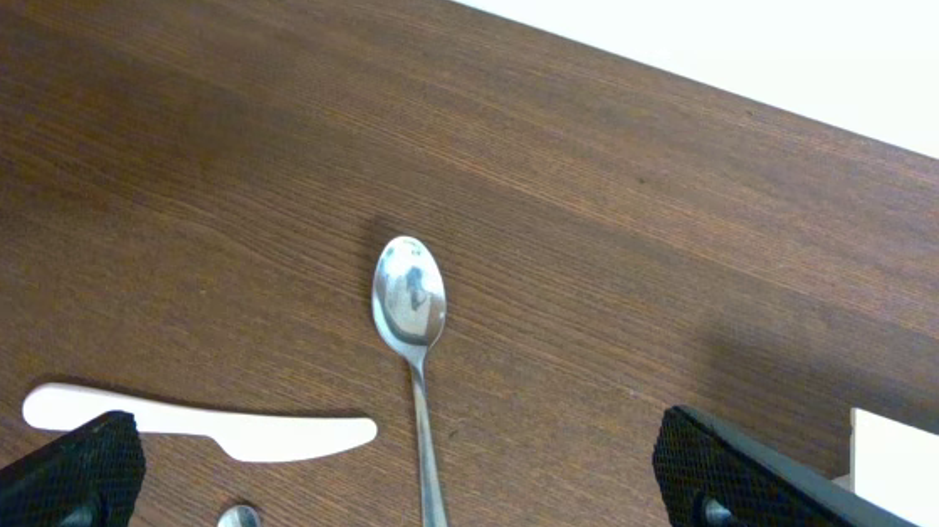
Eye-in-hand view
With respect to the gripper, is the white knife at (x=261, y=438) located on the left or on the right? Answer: left
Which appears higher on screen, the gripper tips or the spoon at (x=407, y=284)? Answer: the spoon at (x=407, y=284)
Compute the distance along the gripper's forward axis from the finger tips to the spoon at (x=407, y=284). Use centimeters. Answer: 18.6 centimeters
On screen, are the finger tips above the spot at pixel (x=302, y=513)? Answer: yes
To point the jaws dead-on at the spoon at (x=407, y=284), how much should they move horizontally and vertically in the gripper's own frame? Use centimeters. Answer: right: 0.2 centimeters, down: 7.6 centimeters
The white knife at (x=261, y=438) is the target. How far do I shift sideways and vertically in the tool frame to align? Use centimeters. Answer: left: 7.2 centimeters, down: 13.7 centimeters
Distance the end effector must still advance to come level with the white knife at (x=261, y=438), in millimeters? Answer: 134 millimeters
